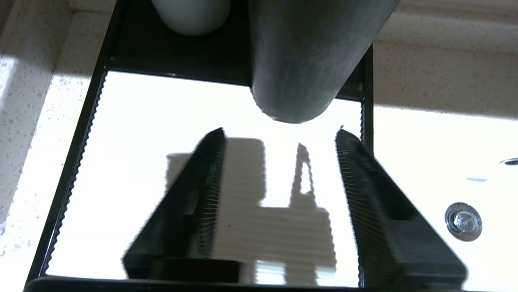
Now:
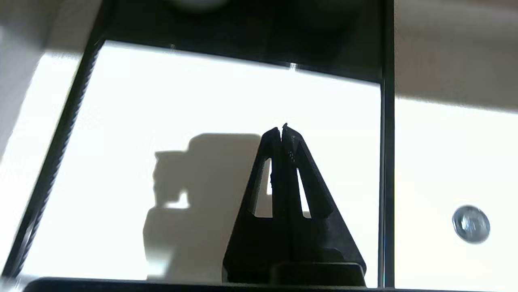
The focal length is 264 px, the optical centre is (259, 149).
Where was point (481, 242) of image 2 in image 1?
[474, 239]
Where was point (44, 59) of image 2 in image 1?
[54, 81]
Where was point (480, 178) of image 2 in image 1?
[471, 177]
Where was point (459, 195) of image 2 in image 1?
[451, 194]
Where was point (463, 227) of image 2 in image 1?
[457, 224]
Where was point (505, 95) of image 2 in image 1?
[486, 99]
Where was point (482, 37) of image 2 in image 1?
[464, 45]
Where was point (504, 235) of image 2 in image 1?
[496, 230]
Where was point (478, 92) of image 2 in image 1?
[461, 97]
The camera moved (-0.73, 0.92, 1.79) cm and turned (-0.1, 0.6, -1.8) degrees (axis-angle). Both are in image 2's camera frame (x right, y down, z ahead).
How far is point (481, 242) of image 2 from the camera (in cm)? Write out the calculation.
Match in image 1: (474, 239)
Lens distortion: small
Without the rotation = (474, 239) rotated by (0.1, -0.6, 1.8) degrees = (466, 244)
Shift in x = 466 - 481 = -15 px
Pixels from centre = 466 - 259 = 207 px
Depth = (focal length × move right - pixels from centre × move ahead) / shift = (264 × (-0.73) - 207 × 1.79) / (-15) = (-192.72 - 370.53) / (-15) = -563.25 / (-15) = 37.5 cm
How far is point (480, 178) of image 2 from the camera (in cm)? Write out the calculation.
Match in image 1: (471, 177)
Lens distortion: small
Without the rotation = (471, 177) rotated by (0.1, -0.6, 1.8) degrees = (465, 183)
Shift in x = 465 - 480 = -15 px
Pixels from centre = 465 - 259 = 206 px
Depth = (focal length × move right - pixels from centre × move ahead) / shift = (264 × (-0.73) - 206 × 1.79) / (-15) = (-192.72 - 368.74) / (-15) = -561.46 / (-15) = 37.4 cm
